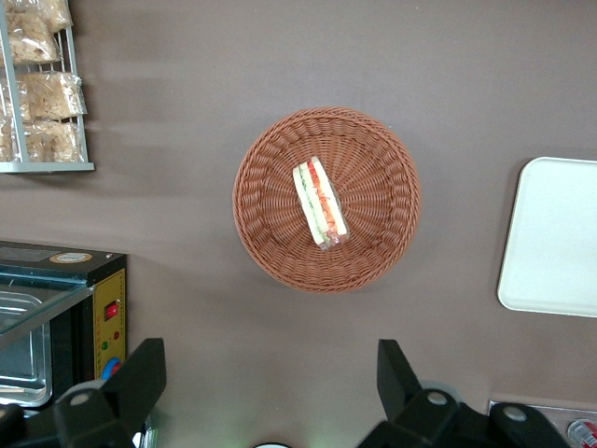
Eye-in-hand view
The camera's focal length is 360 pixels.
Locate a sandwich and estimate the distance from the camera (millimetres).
[321, 203], 526 millimeters
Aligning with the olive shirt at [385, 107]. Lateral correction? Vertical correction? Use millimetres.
No olive shirt in view
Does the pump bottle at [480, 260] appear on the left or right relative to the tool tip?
No pump bottle in this image
